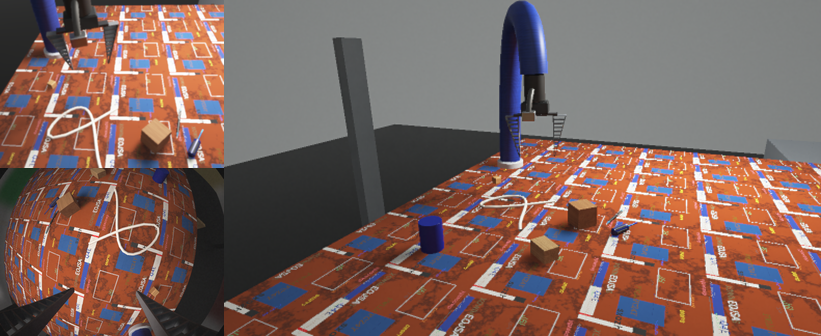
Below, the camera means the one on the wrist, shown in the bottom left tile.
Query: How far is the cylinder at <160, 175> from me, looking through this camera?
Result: 15.9 centimetres
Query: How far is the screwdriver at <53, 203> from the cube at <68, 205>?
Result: 11.3 centimetres
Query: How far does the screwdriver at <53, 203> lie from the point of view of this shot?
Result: 20.4 centimetres
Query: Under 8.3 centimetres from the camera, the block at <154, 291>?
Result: nope
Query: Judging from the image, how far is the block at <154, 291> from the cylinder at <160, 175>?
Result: 37.1 centimetres
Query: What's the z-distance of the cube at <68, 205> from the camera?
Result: 16.7 centimetres
